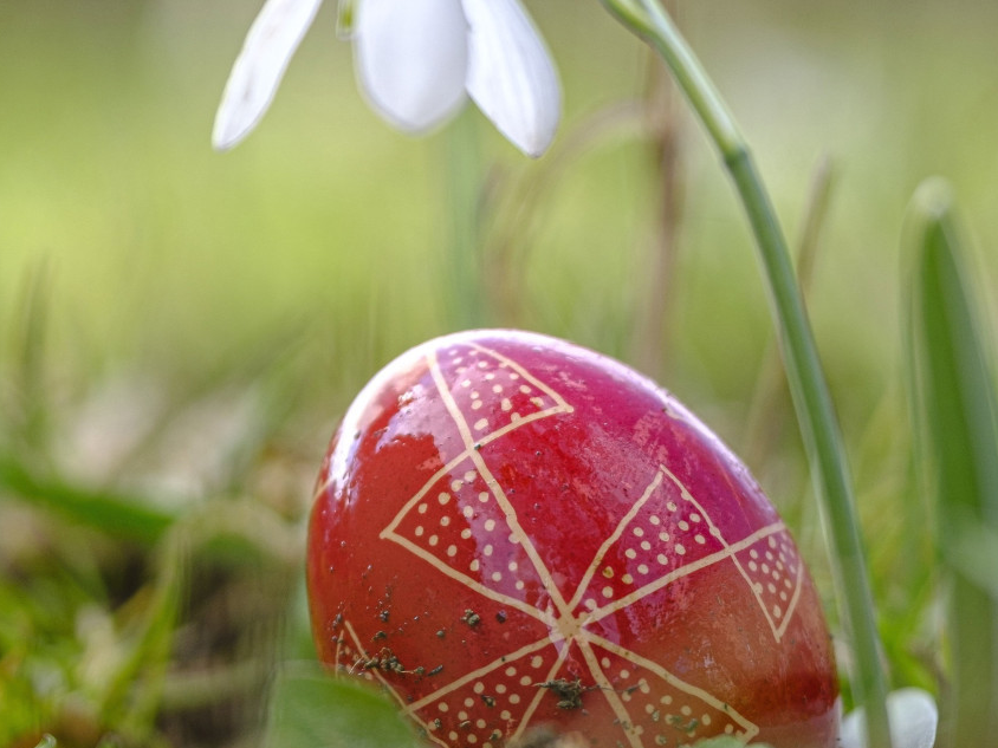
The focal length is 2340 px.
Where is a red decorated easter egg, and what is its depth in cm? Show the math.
Pixel: (561, 563)
Edges: (329, 453), (834, 698)
Apparent span = √((834 − 329)² + (698 − 453)²) = 561 px
Physical span ≈ 5.4 cm
Depth = focal length × physical span / apparent span = 2340 × 5.4 / 561 = 22.5 cm
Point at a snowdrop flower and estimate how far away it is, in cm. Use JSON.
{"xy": [403, 8], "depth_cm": 21.1}
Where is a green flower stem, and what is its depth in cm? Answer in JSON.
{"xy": [758, 222], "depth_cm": 21.4}
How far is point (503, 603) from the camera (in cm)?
22.2
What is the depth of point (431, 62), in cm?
20.9
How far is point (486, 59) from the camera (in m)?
0.222
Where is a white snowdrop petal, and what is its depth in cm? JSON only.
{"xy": [501, 47], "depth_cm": 22.1}
